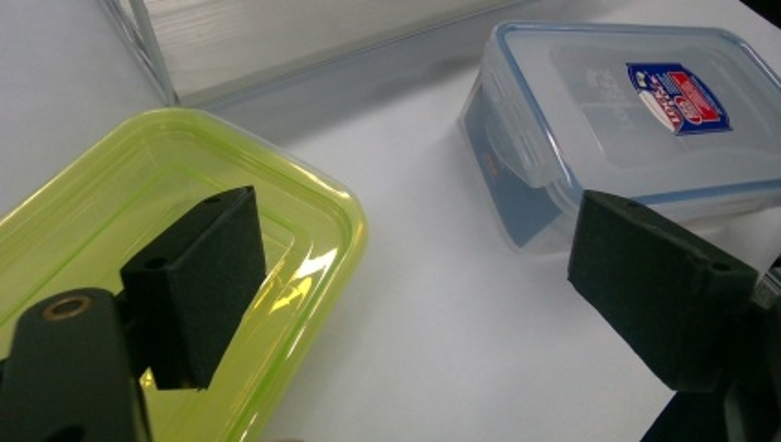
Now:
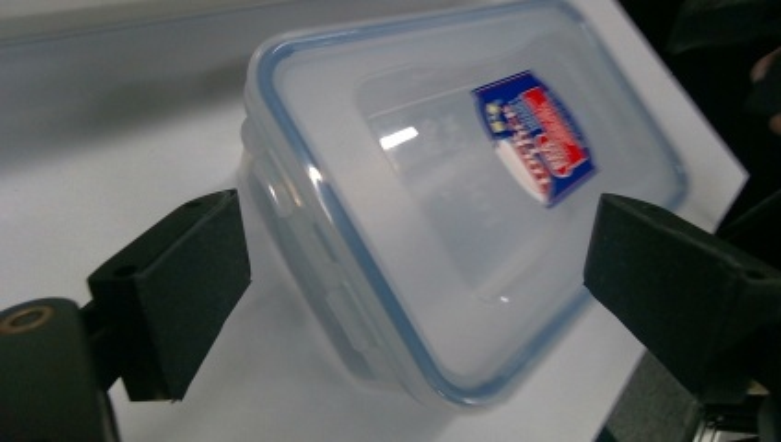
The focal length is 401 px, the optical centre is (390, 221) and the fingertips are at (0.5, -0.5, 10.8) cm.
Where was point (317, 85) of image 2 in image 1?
[526, 45]
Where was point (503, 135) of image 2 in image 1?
[647, 89]
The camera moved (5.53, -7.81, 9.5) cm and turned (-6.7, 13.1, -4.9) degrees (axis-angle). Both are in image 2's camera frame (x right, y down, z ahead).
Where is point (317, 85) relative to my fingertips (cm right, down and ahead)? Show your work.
In image 1: (526, 45)
Lens distortion: small
Without the rotation = (526, 45) rotated by (6.7, -13.1, 4.9) degrees = (451, 6)
Disparity in x = 451 - 317 = 134 px
Pixels from centre = 451 - 390 = 61 px
Depth = (focal length * move right - pixels from centre * move ahead) / disparity = (401 * 5.53 - 61 * 9.5) / 134 = (2217.53 - 579.5) / 134 = 1638.03 / 134 = 12.2 cm
Right of the camera = (x - centre x) * depth / focal length = (317 - 390) * 12.2 / 401 = -2.2 cm
Down from the camera = (y - centre y) * depth / focal length = (85 - 221) * 12.2 / 401 = -4.1 cm
From the fingertips = (right, down, depth) - fingertips = (-2.2, -4.1, 12.2) - (0.5, -0.5, 10.8) = (-2.7, -3.6, 1.4) cm
If I closed now, would that point be between the fingertips? no
